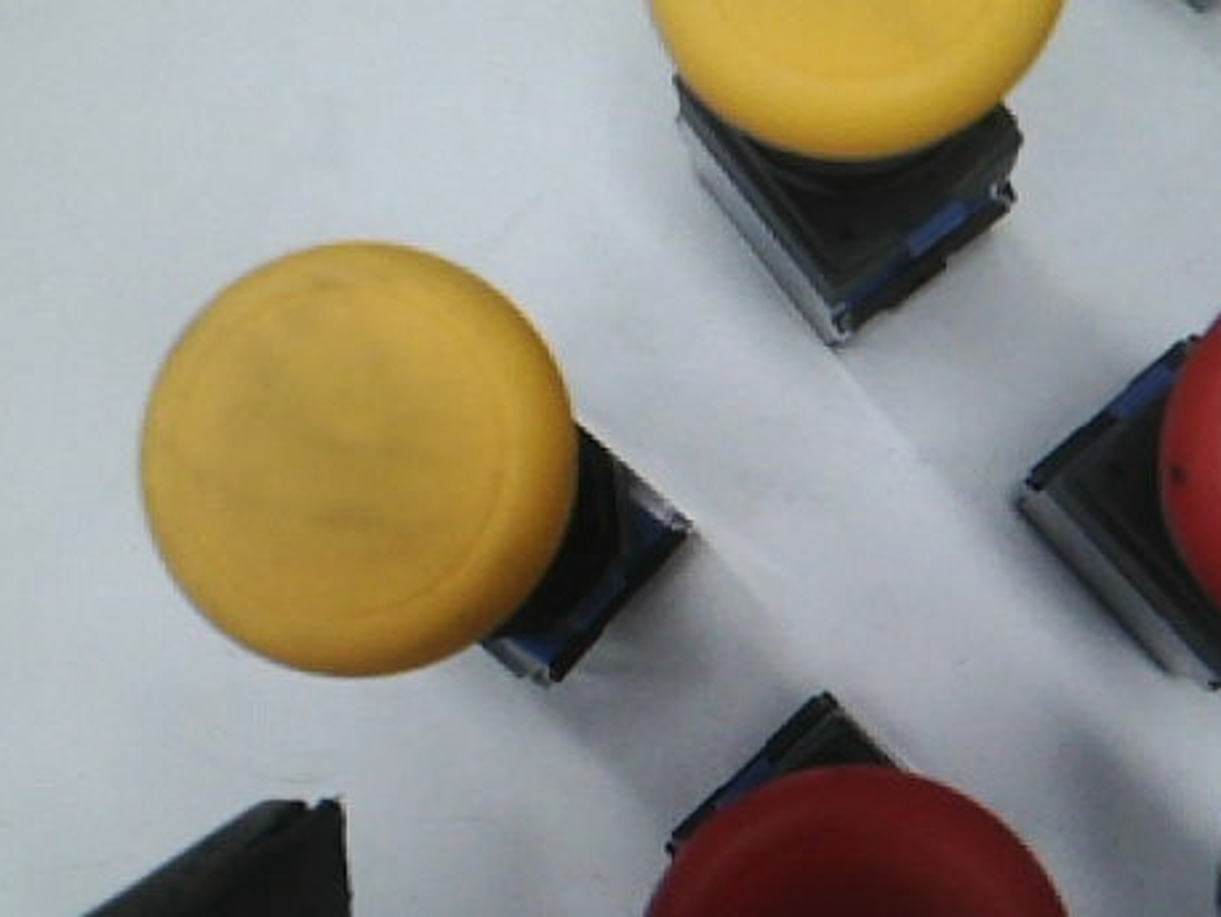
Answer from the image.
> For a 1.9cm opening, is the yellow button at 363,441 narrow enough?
nope
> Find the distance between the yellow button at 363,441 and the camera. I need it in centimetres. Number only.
11.3
